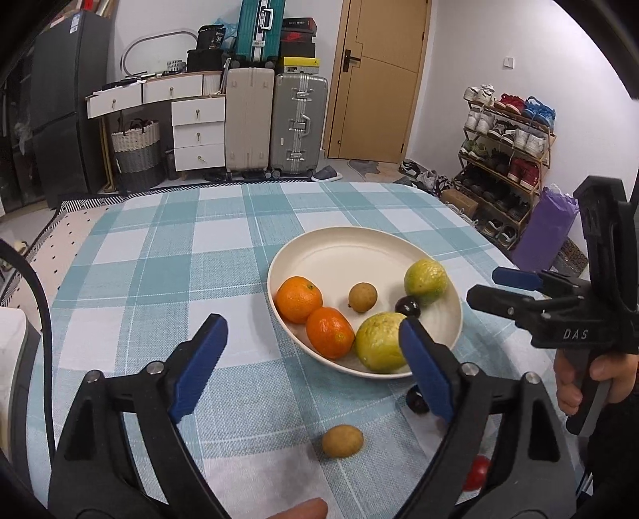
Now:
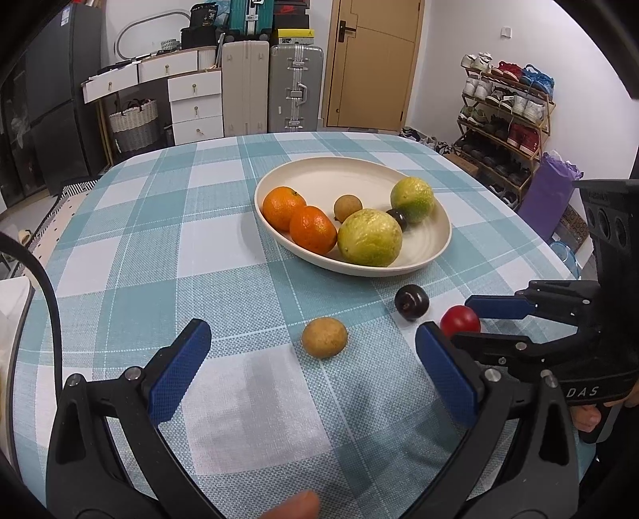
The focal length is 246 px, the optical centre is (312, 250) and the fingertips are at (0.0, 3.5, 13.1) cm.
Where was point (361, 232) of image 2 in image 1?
[381, 345]
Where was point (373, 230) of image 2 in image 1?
[393, 343]
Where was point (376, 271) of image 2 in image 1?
[392, 377]
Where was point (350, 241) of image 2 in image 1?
[369, 352]
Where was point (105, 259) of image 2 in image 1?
[109, 334]
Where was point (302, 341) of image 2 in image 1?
[322, 444]
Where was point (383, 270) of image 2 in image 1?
[399, 376]
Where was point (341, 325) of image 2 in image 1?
[359, 432]
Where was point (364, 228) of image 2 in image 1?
[384, 340]
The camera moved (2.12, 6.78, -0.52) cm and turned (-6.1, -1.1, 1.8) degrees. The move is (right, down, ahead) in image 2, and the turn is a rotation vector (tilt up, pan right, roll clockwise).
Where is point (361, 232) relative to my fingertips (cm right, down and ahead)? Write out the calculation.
Match in image 1: (381, 345)
Lens distortion: too large to triangulate
Depth by eye ≈ 19.1 cm
Right of the camera = (x − centre x) × depth / focal length = (361 − 312) × 19.1 / 246 = 3.8 cm
Down from the camera = (y − centre y) × depth / focal length = (232 − 250) × 19.1 / 246 = -1.4 cm
From the fingertips = (right, down, depth) − fingertips = (3.8, -1.4, 19.1) − (0.0, 3.5, 13.1) = (3.8, -4.9, 6.0) cm
Would closing now pinch that exact spot? no
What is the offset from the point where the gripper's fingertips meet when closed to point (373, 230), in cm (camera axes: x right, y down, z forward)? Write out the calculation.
Match in image 1: (393, 343)
Lens distortion: too large to triangulate
Depth by eye ≈ 18.9 cm
Right of the camera = (x − centre x) × depth / focal length = (373 − 312) × 18.9 / 246 = 4.7 cm
Down from the camera = (y − centre y) × depth / focal length = (230 − 250) × 18.9 / 246 = -1.5 cm
From the fingertips = (right, down, depth) − fingertips = (4.7, -1.5, 18.9) − (0.0, 3.5, 13.1) = (4.7, -5.0, 5.8) cm
Would closing now pinch that exact spot? no
